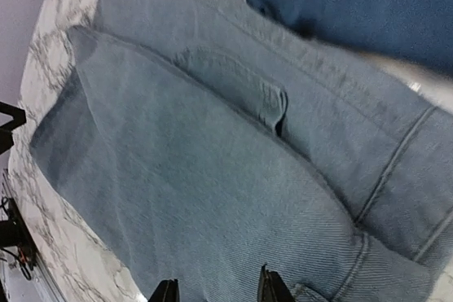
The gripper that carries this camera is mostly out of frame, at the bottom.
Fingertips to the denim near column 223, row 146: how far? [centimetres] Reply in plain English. The distance from the fingertips to the denim near column 223, row 146 is 9.9 cm.
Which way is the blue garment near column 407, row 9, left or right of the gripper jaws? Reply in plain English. The blue garment near column 407, row 9 is positioned to the gripper's right.
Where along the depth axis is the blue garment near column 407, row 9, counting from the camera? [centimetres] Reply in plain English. The distance between the lens and the blue garment near column 407, row 9 is 10.4 cm.
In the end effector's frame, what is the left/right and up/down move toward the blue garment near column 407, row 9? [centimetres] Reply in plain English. To center the blue garment near column 407, row 9 on the tool axis, the gripper moves 9.9 cm to the right and 10.6 cm up.
